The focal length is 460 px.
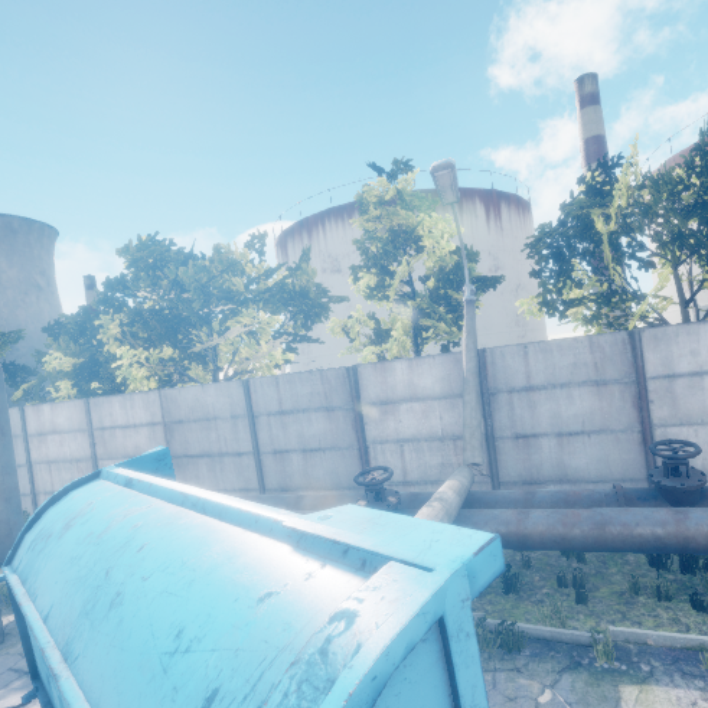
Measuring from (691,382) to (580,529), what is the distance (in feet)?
13.2

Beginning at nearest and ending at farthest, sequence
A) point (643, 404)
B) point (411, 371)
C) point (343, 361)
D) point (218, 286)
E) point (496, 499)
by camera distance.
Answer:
point (496, 499) → point (643, 404) → point (411, 371) → point (218, 286) → point (343, 361)

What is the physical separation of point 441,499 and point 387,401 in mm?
4138

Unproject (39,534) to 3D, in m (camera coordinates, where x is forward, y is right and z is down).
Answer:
(5.17, -3.38, 1.96)

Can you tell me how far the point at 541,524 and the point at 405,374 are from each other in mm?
4577

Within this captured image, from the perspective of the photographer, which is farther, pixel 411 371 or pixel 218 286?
pixel 218 286

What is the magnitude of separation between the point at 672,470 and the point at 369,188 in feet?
41.6

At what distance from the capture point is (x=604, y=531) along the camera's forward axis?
5.94 meters

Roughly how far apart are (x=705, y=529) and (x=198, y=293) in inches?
526

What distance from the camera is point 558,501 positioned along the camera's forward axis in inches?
279

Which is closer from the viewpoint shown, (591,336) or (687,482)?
(687,482)

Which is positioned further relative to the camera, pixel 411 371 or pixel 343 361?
pixel 343 361

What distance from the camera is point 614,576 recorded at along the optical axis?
6.78 meters

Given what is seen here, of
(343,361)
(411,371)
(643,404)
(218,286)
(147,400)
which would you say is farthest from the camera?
(343,361)

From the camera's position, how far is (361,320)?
1620cm

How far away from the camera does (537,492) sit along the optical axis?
289 inches

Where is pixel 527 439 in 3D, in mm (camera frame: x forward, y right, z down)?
(9169, 3558, 1753)

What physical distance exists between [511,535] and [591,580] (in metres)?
1.67

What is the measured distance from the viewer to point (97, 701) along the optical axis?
2.61 m

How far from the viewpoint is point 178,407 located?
1264cm

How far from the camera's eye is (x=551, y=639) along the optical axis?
5506mm

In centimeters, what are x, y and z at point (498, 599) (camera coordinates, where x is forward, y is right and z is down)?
(666, 217, 368)

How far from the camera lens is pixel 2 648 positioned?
24.7ft
